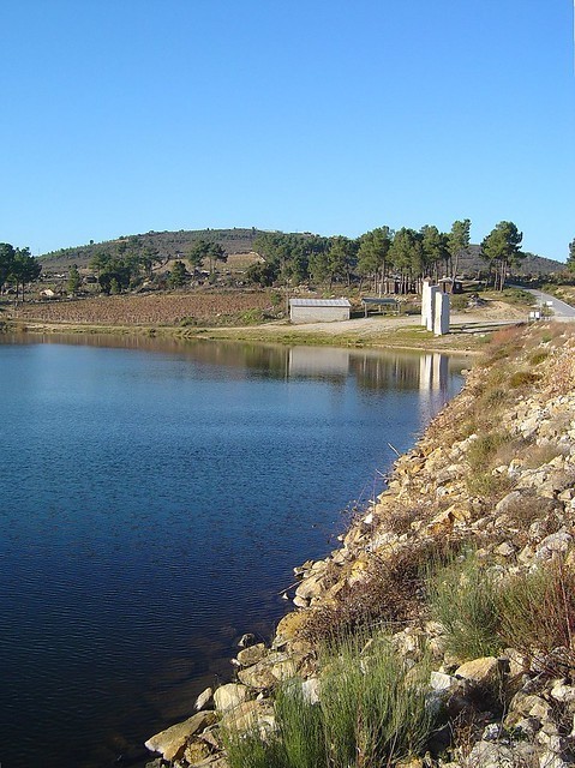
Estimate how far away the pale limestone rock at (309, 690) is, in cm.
704.7
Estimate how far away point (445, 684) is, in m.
6.75
